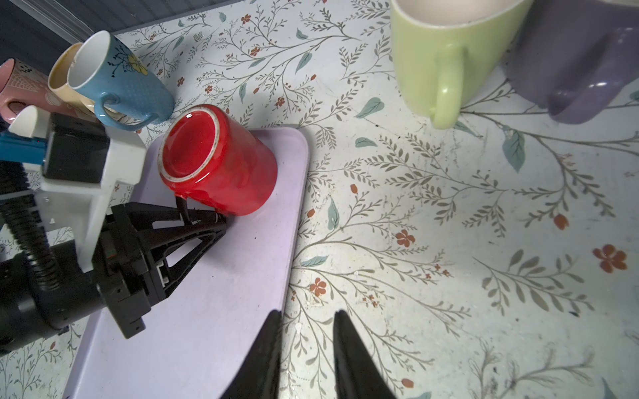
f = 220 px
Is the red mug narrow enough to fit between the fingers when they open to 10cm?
Yes.
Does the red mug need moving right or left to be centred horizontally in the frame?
right
